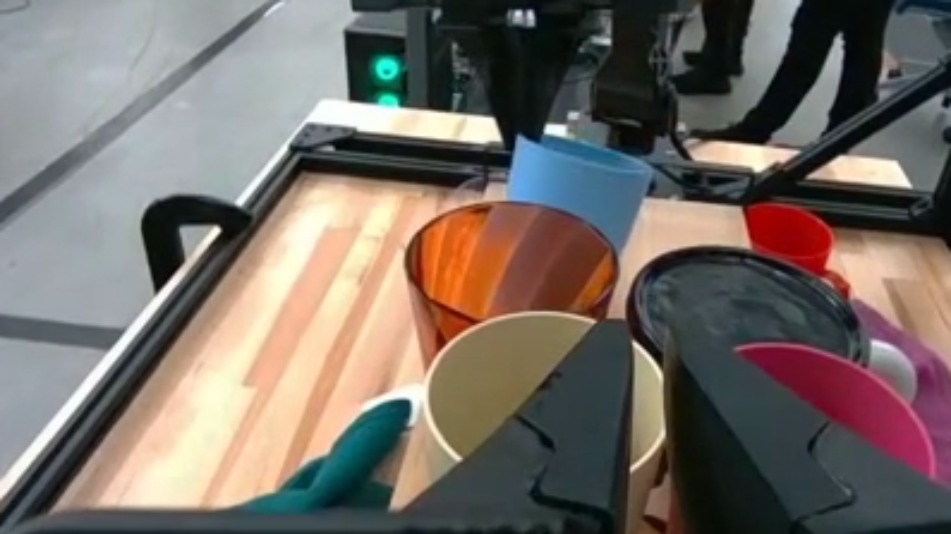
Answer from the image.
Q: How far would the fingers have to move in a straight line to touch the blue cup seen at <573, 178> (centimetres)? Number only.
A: 29.9
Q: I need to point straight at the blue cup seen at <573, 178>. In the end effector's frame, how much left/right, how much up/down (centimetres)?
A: 1.8 to the left, then 6.0 down
